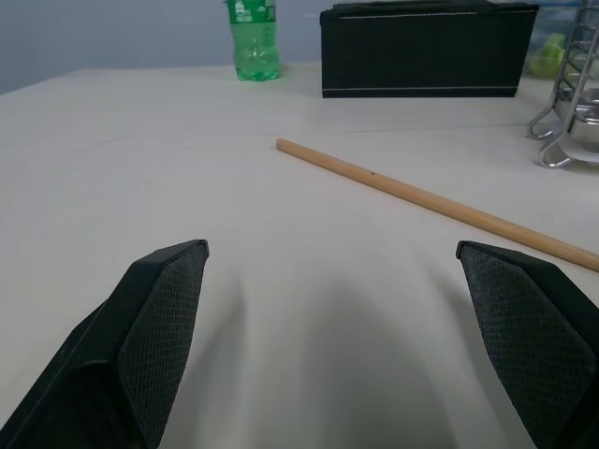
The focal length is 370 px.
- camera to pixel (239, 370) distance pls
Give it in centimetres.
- About 10.6 cm.
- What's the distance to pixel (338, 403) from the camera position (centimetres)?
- About 9.6 cm.
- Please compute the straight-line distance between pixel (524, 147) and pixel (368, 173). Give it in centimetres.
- About 11.8 cm.
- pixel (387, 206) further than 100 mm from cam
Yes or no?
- Yes.
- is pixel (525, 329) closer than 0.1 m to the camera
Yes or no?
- Yes.
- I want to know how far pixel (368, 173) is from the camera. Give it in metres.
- About 0.202 m.
